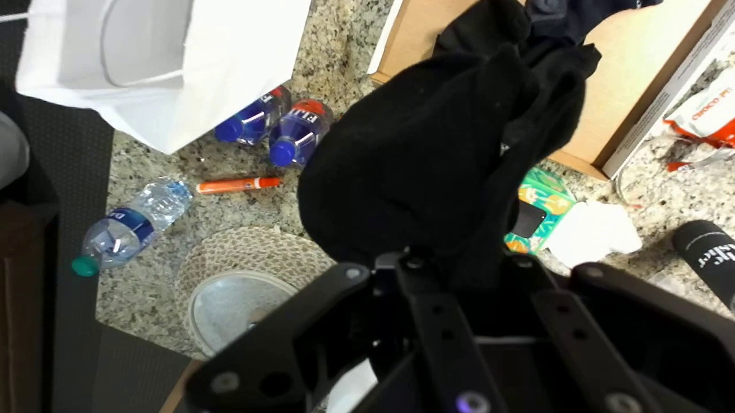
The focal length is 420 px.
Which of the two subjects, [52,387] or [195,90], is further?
[52,387]

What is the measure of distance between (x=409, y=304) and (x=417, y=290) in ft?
0.04

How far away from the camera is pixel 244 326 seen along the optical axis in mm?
758

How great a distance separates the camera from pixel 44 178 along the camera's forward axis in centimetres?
184.0

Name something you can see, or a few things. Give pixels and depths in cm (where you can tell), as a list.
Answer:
- clear bottle (132, 227)
- orange marker (236, 185): 63.0 cm
- bag (247, 51): 46.5 cm
- held sock (414, 160): 14.2 cm

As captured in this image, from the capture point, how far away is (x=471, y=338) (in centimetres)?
8.7

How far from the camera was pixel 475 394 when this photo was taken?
0.234ft

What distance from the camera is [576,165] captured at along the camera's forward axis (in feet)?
2.15

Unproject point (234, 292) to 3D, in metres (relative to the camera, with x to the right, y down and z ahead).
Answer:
(-0.225, 0.146, 0.721)

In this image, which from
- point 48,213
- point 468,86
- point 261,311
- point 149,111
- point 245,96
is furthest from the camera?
point 48,213

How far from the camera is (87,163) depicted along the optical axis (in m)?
1.78

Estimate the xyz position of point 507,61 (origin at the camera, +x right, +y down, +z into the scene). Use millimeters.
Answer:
(44, -46, 133)

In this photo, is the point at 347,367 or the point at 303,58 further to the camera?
the point at 303,58

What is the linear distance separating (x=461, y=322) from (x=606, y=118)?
66.4 centimetres

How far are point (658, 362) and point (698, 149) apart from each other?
0.70 meters

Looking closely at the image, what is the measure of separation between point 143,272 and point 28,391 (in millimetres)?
2133

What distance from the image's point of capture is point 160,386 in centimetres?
235.4

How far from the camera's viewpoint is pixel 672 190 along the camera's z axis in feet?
2.24
